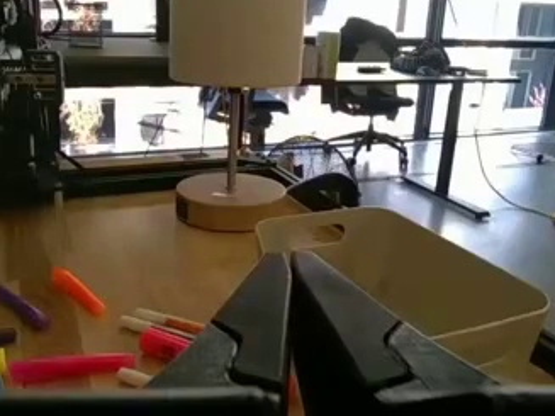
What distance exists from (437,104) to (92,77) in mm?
3244

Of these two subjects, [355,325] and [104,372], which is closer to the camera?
[355,325]

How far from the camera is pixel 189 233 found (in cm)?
63.8

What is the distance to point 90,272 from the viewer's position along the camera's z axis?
53.1 centimetres

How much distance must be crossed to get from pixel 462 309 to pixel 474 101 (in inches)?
159.52

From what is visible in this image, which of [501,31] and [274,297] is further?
[501,31]

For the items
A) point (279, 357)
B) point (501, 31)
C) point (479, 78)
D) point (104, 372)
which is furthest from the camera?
point (501, 31)

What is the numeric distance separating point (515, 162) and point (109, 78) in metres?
3.792

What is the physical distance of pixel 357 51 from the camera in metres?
2.748

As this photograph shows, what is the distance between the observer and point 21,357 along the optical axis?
39.9 centimetres

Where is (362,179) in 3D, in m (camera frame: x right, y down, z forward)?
(0.543, -0.191, 3.605)

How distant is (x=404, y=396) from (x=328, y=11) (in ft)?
12.517

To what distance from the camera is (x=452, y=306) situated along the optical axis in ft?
1.464

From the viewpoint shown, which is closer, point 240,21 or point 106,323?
point 106,323

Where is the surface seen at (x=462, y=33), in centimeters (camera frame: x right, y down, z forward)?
(136.8, -130.2, 410.8)

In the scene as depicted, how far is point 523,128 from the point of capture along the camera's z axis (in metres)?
4.576

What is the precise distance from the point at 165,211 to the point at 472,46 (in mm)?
4024

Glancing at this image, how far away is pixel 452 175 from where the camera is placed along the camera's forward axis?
3.754 metres

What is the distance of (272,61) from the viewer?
0.596m

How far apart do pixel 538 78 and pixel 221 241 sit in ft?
14.945

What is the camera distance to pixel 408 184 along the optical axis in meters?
3.608

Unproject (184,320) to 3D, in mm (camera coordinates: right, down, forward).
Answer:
(-76, 90, 446)

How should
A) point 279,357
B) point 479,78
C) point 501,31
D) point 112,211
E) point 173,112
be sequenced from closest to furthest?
point 279,357
point 112,211
point 479,78
point 173,112
point 501,31
